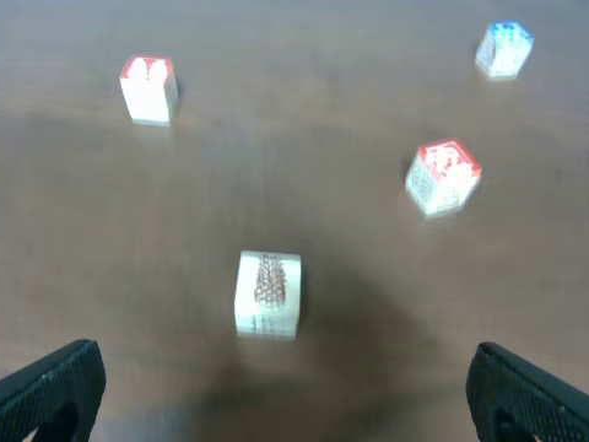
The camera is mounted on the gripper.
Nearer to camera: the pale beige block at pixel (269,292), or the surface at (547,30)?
The pale beige block at pixel (269,292).
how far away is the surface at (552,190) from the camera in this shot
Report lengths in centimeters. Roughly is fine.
About 28 cm.
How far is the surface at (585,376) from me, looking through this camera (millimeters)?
It's roughly 209 mm from the lens.
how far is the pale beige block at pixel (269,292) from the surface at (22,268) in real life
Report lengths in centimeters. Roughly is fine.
Just about 14 cm.
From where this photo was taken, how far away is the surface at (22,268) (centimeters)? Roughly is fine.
The camera is 22 cm from the surface at (22,268).
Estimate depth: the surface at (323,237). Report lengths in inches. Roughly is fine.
Estimated at 10 in.
